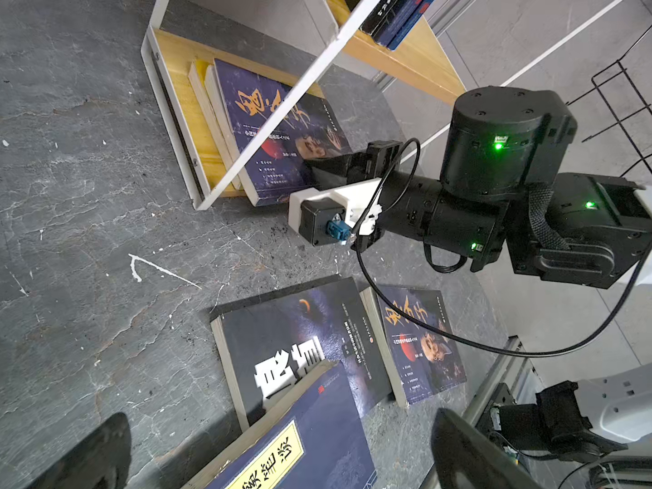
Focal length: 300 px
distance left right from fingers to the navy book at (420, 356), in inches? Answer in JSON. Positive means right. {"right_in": 7.9}
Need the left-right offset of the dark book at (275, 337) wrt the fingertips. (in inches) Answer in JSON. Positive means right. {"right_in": -0.3}
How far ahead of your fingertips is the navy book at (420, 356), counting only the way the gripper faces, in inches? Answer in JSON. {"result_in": 10.8}
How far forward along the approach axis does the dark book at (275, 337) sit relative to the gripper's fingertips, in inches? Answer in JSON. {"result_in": 6.9}
